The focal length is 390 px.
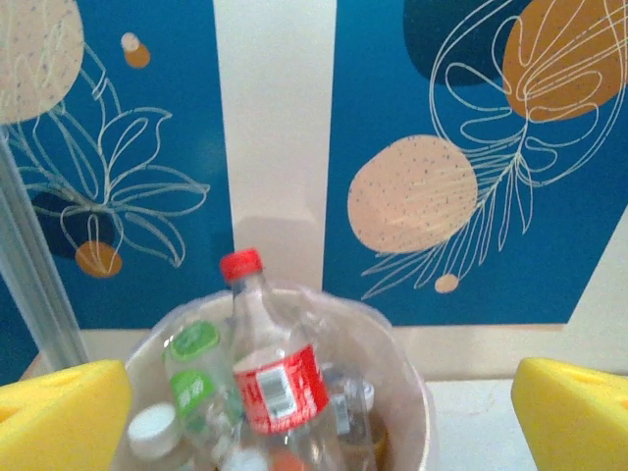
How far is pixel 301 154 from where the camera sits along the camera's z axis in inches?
18.39

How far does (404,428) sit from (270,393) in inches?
6.21

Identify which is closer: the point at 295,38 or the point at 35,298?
the point at 295,38

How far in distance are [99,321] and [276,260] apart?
29.4cm

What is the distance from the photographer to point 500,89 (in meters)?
0.439

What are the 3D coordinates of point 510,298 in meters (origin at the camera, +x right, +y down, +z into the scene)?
(0.309, 0.101, 0.604)

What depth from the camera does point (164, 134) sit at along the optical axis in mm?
446

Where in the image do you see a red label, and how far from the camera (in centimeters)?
(280, 388), 27.1 centimeters

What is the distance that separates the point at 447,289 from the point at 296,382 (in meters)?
0.381

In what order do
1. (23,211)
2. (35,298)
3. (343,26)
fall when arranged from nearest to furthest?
(343,26) → (23,211) → (35,298)

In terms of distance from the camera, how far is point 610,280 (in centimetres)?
59.5

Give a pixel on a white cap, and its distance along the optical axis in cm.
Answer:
(154,430), 30.1 cm

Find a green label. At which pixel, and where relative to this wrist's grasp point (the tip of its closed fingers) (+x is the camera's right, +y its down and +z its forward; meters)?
(194, 343), offset (-0.104, 0.059, 0.237)

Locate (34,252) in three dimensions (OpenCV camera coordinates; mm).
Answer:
(-365, 23, 498)

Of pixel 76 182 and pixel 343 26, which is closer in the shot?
pixel 343 26

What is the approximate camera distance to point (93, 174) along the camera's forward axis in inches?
18.29

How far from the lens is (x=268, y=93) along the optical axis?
0.429m

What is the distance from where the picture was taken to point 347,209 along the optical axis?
50.8 cm

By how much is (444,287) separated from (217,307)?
34.9 cm

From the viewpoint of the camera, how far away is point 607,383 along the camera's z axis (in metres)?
0.075
